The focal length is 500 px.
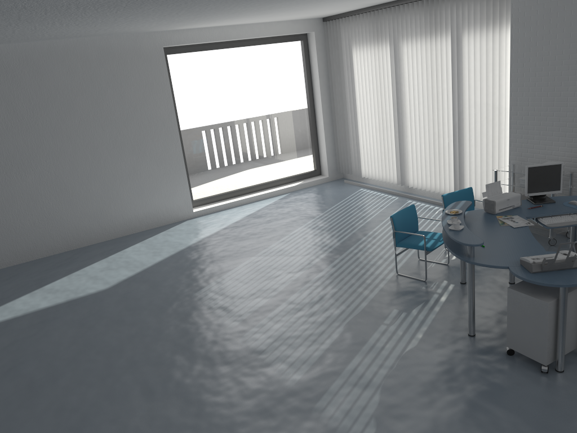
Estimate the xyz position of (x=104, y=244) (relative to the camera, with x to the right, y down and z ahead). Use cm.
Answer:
(-301, 47, 818)

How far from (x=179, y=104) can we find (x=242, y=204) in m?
2.15

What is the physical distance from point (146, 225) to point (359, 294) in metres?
4.62

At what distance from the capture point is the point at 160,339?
5025 millimetres

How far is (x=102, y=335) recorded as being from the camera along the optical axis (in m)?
5.25

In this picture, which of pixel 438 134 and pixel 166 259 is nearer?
pixel 166 259

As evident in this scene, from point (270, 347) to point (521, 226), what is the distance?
2.62 meters

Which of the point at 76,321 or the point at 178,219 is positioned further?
the point at 178,219

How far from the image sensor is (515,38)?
625cm

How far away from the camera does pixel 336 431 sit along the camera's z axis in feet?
11.5

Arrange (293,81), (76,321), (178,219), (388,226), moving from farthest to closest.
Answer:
(293,81)
(178,219)
(388,226)
(76,321)

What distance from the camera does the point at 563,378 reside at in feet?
12.3

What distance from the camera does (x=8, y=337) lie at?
5.45 m

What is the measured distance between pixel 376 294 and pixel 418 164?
144 inches

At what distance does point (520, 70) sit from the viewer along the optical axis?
6302mm

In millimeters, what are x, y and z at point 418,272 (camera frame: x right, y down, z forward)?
(1508, 645, 5804)

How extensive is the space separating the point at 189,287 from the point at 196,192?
138 inches

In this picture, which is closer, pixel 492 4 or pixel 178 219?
pixel 492 4

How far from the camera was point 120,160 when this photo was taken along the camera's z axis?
324 inches

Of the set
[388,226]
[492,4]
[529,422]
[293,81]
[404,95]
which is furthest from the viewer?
[293,81]

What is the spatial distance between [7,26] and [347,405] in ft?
16.8

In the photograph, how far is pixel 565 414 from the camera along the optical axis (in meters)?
3.41

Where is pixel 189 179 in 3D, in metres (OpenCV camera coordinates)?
(-1.83, -0.69, 9.25)
